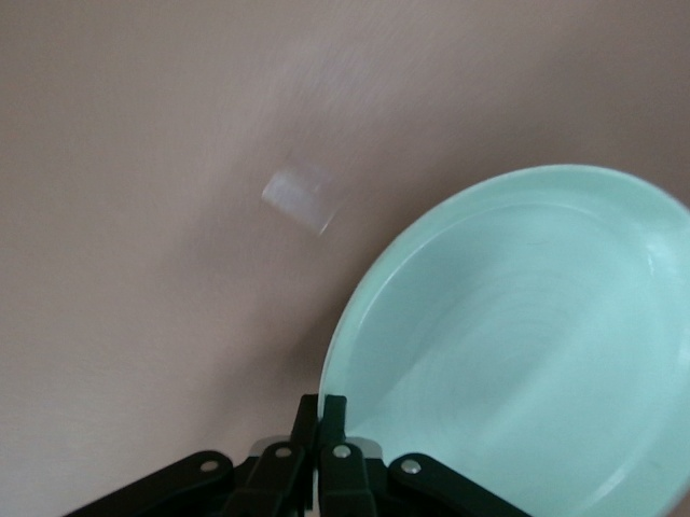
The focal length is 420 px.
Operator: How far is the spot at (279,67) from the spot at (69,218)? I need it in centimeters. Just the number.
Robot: 10.9
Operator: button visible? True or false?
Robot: False
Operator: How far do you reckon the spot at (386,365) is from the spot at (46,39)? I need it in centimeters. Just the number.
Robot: 18.5
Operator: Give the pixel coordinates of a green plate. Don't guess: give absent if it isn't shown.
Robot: (518,345)
